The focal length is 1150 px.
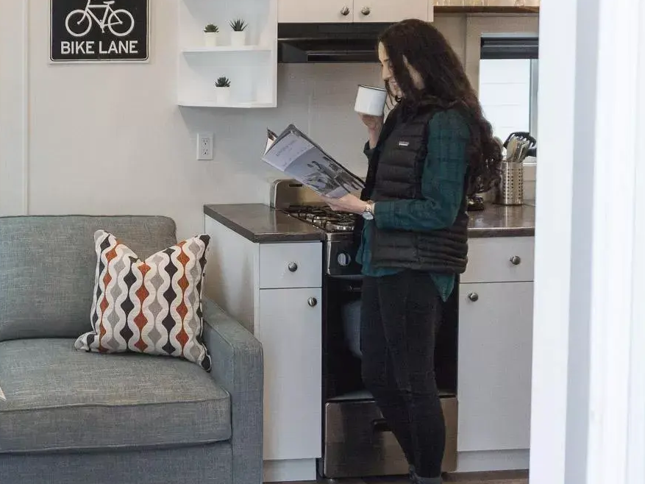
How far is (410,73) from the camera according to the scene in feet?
10.8

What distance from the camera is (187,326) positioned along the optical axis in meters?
3.63

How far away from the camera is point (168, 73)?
4.32 meters

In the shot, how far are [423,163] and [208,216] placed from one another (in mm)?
1271

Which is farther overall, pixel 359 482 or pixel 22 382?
pixel 359 482

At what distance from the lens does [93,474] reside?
3254mm

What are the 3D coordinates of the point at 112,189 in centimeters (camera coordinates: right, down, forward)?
(-80, -20, 433)

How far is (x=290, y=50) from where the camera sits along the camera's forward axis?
407 cm

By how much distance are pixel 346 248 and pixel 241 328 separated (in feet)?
1.45

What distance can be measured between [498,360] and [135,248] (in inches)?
52.2

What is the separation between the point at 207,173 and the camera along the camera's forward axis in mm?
4416

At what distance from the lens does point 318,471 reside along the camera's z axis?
393 centimetres

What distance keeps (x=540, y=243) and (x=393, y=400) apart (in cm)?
256

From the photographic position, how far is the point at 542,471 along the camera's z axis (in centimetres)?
102

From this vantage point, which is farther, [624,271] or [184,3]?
[184,3]

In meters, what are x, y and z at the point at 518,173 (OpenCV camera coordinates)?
(0.77, -0.27, 4.53)

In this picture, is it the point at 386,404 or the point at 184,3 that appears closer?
the point at 386,404

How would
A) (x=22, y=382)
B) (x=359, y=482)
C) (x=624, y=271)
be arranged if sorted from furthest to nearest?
(x=359, y=482)
(x=22, y=382)
(x=624, y=271)

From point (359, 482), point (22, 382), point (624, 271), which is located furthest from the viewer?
point (359, 482)

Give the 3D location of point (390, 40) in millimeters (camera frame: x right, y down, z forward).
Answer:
(194, -581, 3302)

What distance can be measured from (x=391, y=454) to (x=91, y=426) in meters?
1.14

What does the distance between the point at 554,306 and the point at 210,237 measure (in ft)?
10.5

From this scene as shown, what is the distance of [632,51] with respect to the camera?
941mm
